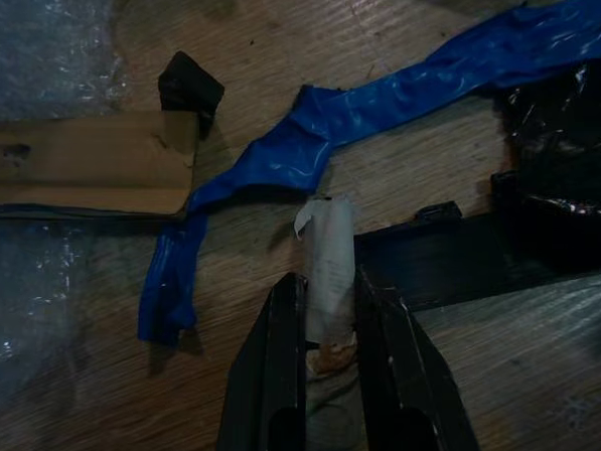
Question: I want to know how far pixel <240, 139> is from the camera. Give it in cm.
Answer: 14.6 centimeters from the camera.

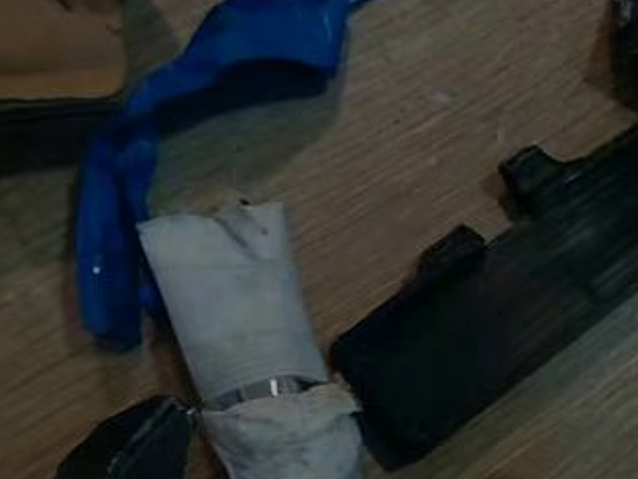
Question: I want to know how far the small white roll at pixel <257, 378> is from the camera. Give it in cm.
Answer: 13.5 centimeters from the camera.

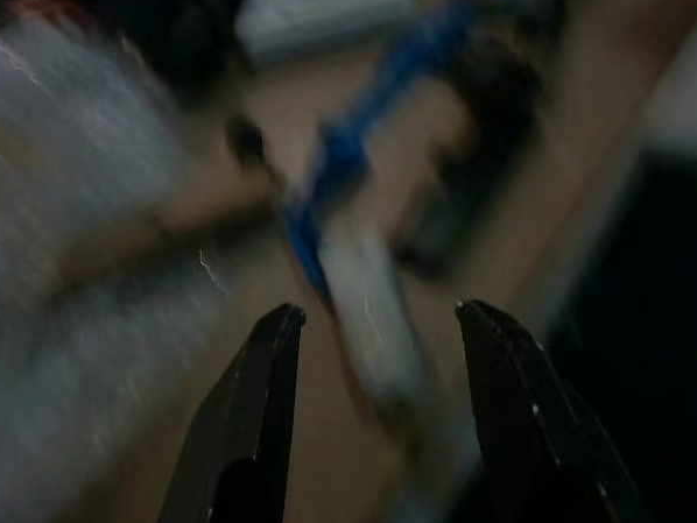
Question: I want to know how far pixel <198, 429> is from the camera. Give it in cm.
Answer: 7.0 centimeters from the camera.

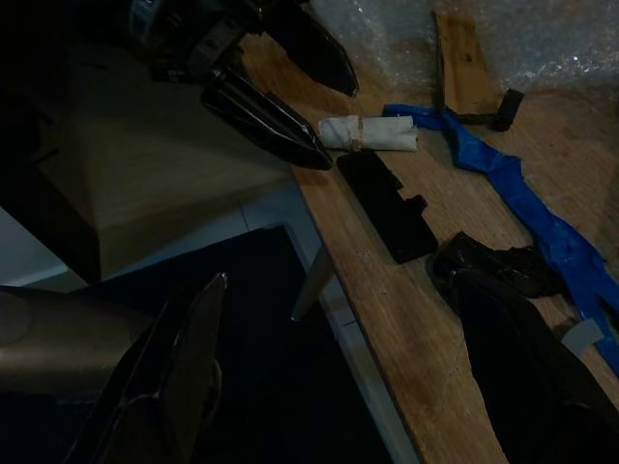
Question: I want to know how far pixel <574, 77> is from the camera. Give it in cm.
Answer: 31.9 centimeters from the camera.

